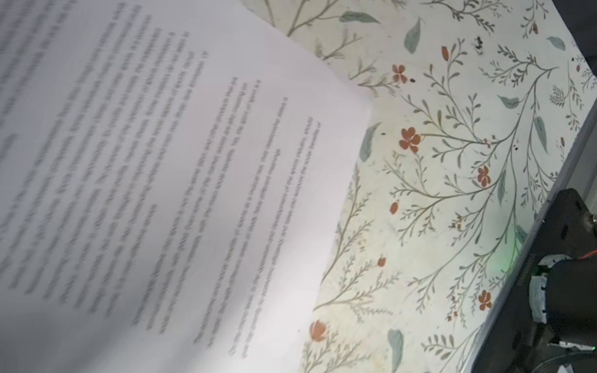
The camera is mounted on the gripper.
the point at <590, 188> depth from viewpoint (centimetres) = 33.2
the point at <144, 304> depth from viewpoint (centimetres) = 15.3
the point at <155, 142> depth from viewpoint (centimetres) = 17.1
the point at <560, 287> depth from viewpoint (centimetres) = 24.3
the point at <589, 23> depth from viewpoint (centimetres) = 41.3
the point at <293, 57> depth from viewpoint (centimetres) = 21.7
